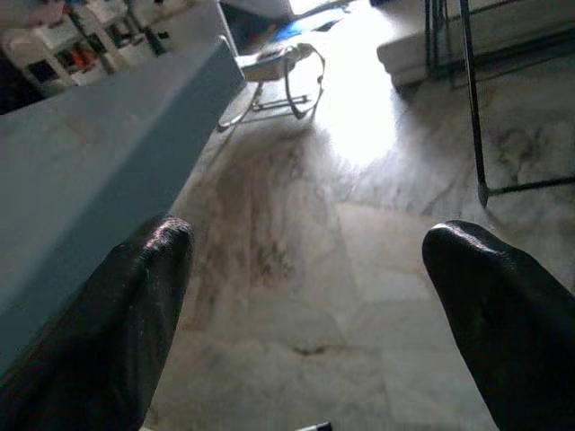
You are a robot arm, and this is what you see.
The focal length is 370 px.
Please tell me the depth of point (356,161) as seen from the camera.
1.25 m.
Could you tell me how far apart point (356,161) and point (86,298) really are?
1.23 m.
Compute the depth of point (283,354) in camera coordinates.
0.84 m.
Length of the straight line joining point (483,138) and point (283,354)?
0.87 m.
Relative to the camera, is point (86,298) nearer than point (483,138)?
Yes.
